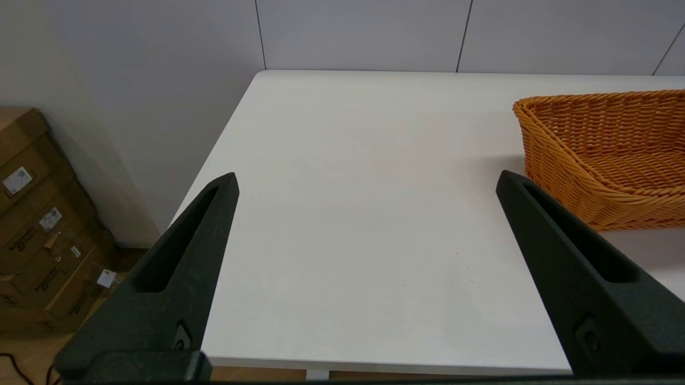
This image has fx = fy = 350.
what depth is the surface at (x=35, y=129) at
83.2 centimetres from the camera.
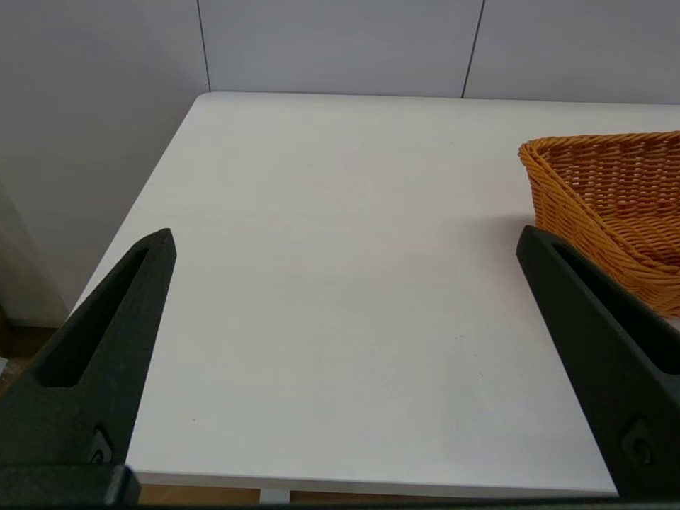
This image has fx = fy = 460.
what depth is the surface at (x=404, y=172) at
56.1 centimetres from the camera.
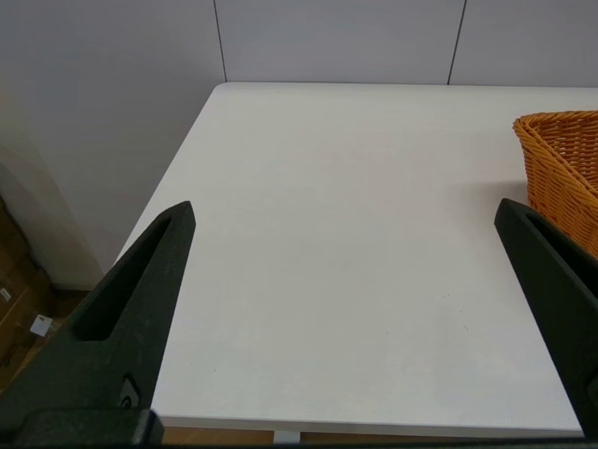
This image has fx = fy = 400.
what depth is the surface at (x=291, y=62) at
71.8 centimetres from the camera.
